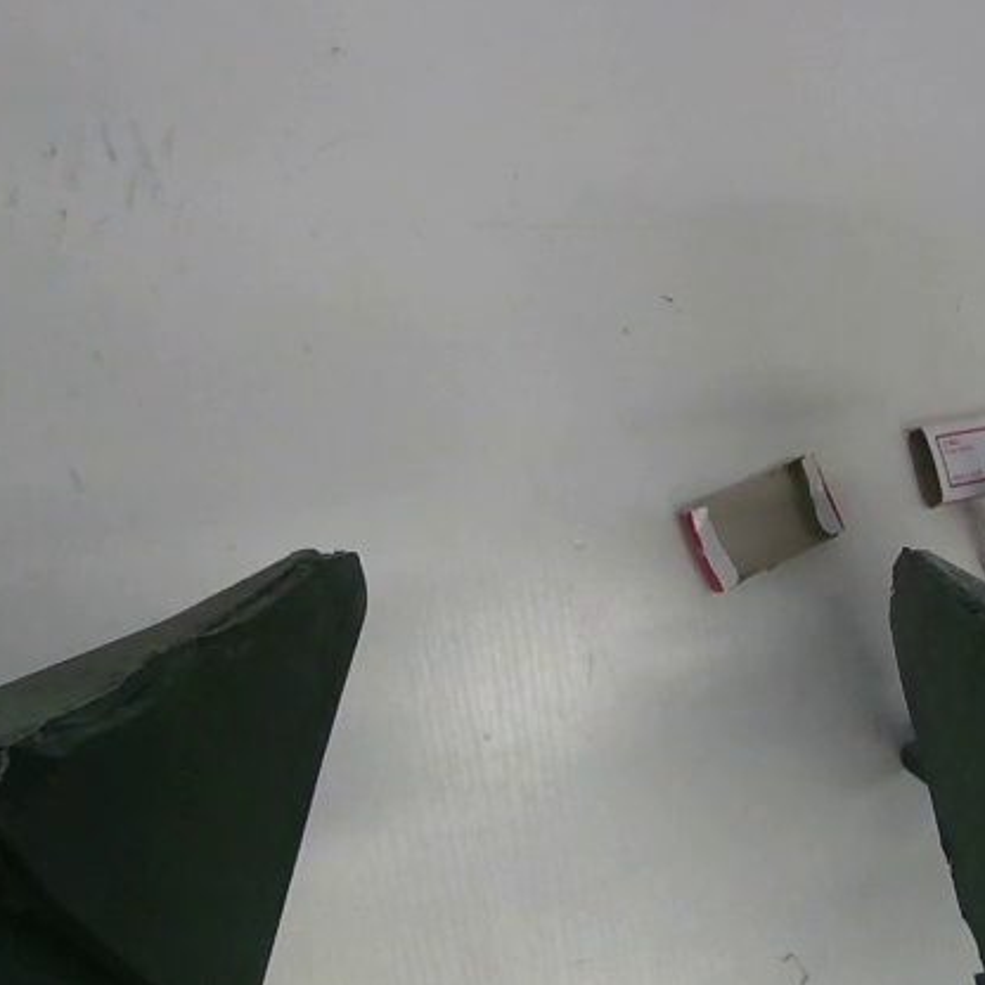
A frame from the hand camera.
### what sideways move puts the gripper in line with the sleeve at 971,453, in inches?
Right: 6.8 in

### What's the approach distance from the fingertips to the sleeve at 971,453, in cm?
21.3 cm

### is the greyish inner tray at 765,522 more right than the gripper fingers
Yes

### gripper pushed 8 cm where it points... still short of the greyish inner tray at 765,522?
Yes

